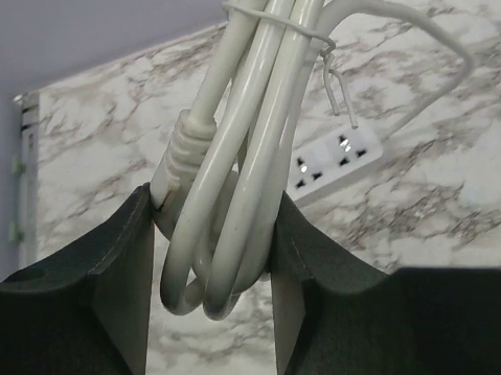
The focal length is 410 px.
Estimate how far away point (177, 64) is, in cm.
57.1
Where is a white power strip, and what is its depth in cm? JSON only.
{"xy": [326, 165], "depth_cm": 45.7}
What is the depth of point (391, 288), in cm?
4.0
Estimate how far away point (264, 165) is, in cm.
11.1
